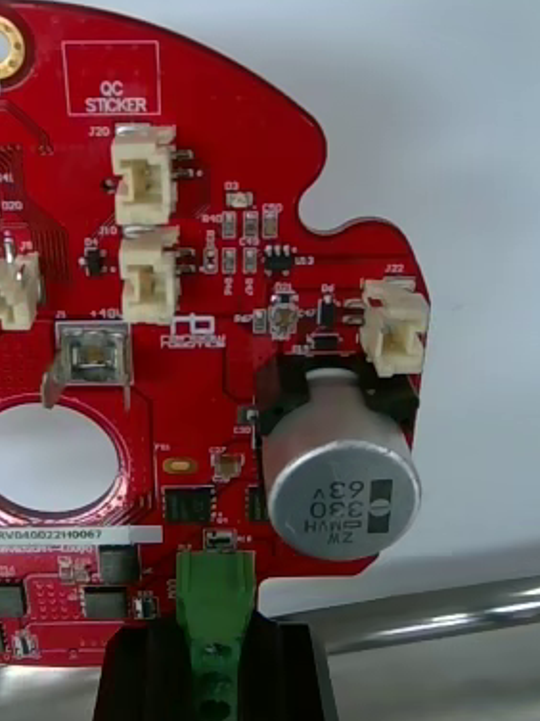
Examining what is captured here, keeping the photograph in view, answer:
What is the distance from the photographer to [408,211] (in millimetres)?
135

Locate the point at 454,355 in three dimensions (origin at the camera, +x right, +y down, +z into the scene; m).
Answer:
(0.036, -0.001, 0.151)

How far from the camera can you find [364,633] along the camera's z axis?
176mm

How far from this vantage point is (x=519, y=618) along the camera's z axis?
176 mm

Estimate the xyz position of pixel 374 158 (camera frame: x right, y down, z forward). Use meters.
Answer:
(0.018, -0.035, 0.129)

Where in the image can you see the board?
[104, 330]

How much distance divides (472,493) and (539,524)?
20 millimetres

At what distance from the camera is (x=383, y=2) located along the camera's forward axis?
0.382 ft

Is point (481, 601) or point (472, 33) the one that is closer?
point (472, 33)

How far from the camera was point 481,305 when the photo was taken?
14.7cm

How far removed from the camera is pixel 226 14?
0.375 ft

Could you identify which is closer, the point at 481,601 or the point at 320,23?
the point at 320,23

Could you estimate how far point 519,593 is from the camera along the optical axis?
18.0 cm

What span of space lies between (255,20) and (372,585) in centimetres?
12.6

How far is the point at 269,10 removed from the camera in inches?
4.52

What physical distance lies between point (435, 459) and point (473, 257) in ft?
0.150

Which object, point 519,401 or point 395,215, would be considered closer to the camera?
point 395,215
